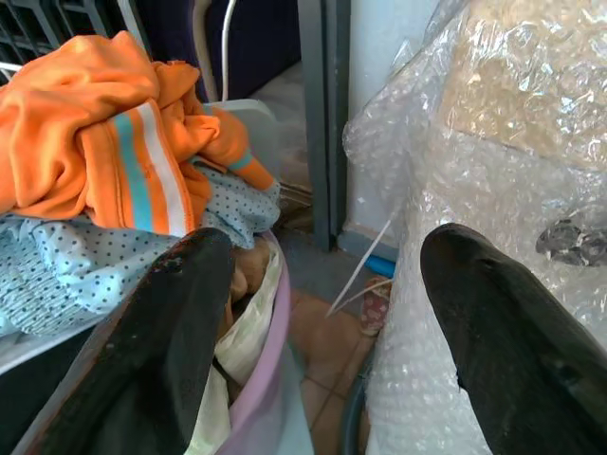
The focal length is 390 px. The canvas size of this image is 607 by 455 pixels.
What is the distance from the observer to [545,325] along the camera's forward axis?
0.062 metres

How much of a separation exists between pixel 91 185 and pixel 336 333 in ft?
2.600

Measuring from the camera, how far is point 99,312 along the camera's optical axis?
0.689ft

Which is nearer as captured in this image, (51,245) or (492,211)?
(492,211)

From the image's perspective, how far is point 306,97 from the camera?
2.747ft

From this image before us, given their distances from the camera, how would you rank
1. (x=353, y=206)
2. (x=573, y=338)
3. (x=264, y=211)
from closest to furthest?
(x=573, y=338) → (x=264, y=211) → (x=353, y=206)

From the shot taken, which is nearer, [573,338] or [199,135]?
[573,338]

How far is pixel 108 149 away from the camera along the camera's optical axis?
0.208m

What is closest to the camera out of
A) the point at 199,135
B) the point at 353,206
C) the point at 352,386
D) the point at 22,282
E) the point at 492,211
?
the point at 492,211

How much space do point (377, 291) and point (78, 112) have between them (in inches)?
33.27

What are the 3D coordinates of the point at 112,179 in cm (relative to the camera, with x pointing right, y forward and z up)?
(-10.6, 21.0, 2.5)

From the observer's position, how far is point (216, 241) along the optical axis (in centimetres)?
9.7

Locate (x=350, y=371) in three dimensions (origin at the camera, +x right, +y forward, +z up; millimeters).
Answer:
(100, 878, -329)

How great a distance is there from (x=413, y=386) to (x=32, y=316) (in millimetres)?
221

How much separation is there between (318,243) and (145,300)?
41.00 inches

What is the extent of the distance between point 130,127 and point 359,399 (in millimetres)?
769

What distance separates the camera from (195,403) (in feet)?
0.248

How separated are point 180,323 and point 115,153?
0.178 m

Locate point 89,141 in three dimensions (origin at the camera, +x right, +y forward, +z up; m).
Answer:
(-0.115, 0.204, 0.045)

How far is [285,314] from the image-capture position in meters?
0.300

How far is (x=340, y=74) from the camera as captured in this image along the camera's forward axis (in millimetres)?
790

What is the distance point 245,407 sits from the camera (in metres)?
0.260

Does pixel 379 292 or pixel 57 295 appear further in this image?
pixel 379 292
